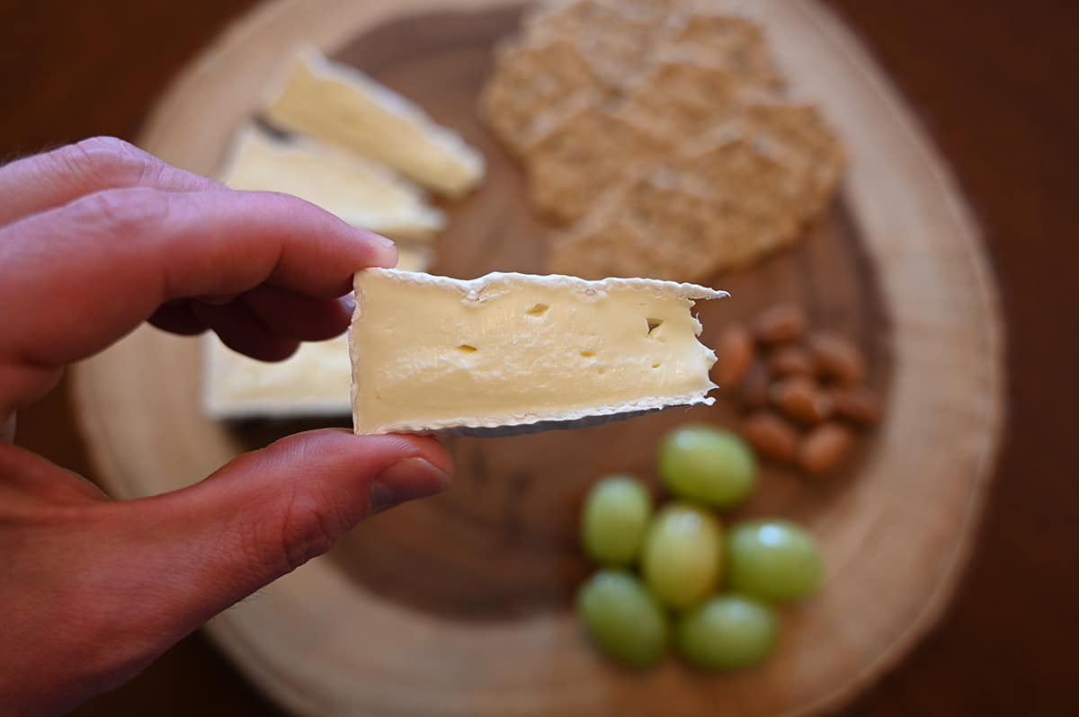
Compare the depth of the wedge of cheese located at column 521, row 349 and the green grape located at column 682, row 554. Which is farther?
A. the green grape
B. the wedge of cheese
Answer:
A.
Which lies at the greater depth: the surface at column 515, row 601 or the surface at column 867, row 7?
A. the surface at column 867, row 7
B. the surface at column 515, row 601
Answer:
A.
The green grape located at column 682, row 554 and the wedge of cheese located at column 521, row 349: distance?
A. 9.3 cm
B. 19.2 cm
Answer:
A.
